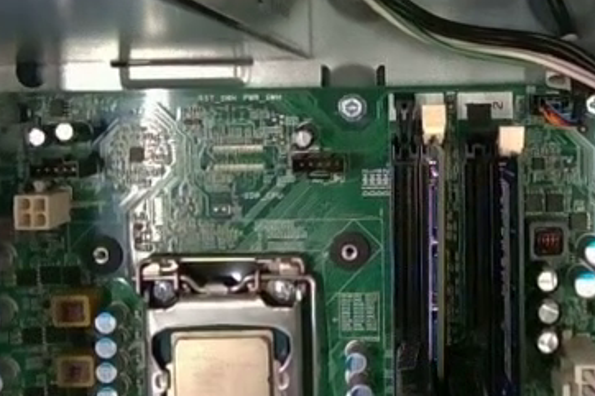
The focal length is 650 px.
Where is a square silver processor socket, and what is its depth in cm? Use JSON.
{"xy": [222, 370], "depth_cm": 19.0}
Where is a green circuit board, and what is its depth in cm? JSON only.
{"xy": [178, 171], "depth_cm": 19.5}
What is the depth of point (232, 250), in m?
0.195
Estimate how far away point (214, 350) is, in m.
0.190
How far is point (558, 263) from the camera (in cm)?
18.9
